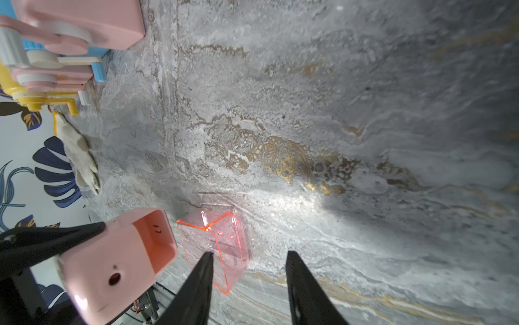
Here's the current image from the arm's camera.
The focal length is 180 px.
- gripper lateral delta to the pink pencil sharpener at (110, 267): 0.109 meters left.
- end effector approach distance the pink pencil sharpener at (110, 267): 0.027 meters.
- Image up/down needed from the tool axis for the pink pencil sharpener at (110, 267): Down.
